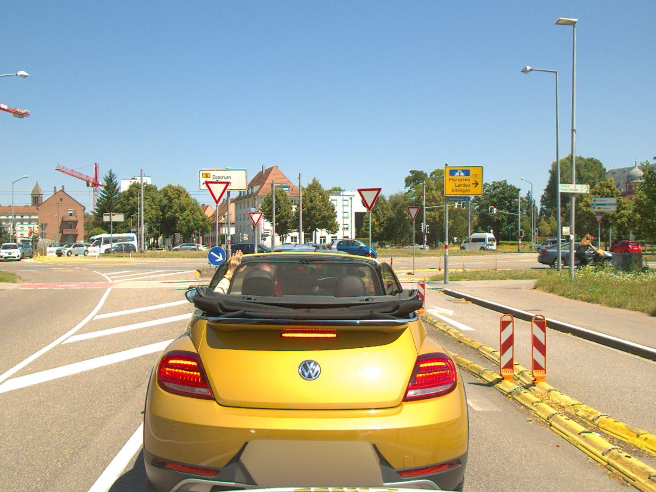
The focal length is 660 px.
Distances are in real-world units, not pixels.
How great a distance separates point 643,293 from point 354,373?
1454 cm

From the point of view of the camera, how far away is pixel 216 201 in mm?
21163

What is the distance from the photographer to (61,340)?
1081cm

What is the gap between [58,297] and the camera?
20533 millimetres

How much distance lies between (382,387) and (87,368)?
5997mm

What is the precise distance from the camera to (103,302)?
1793 centimetres

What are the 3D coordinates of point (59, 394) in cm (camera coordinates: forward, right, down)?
(675, -277, 145)

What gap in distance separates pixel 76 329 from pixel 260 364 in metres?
9.98

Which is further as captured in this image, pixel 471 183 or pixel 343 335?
pixel 471 183

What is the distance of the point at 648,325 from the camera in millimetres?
11800

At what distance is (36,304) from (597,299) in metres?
14.7

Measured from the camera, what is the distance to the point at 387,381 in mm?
3276

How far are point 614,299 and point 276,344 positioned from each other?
13870 mm

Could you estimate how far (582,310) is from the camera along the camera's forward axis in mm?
14495

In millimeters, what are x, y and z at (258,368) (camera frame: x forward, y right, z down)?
(3343, -354, 589)

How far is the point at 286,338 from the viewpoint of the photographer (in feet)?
11.2

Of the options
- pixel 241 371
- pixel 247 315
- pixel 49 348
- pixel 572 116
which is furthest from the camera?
pixel 572 116

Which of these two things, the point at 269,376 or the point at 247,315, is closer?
the point at 269,376

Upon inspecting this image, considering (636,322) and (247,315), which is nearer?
(247,315)

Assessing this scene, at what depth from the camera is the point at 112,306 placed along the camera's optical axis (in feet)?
54.5

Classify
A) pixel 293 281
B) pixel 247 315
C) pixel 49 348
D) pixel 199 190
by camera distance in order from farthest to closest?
pixel 199 190 → pixel 49 348 → pixel 293 281 → pixel 247 315

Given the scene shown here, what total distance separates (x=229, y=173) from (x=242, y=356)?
2250cm

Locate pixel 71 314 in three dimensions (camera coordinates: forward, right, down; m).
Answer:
(15.20, -5.94, 1.51)
